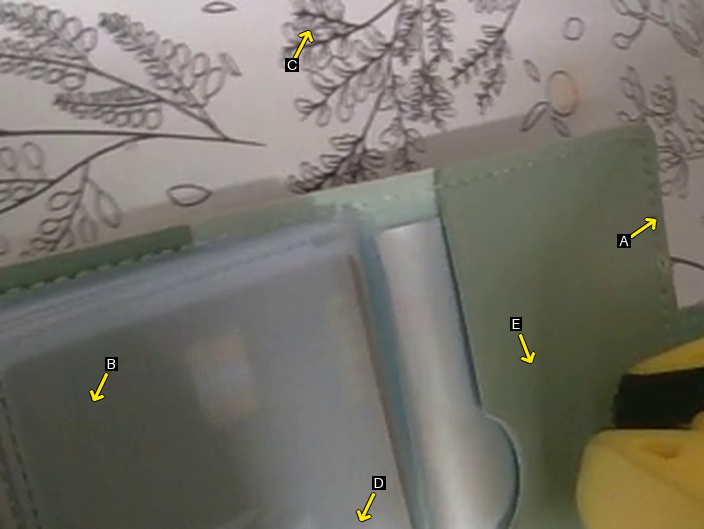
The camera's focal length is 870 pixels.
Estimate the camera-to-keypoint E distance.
15.8 centimetres
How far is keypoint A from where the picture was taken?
18.5 centimetres
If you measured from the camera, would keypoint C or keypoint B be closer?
keypoint B
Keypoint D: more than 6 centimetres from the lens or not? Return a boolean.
true
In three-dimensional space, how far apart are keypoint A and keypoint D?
9.5 centimetres
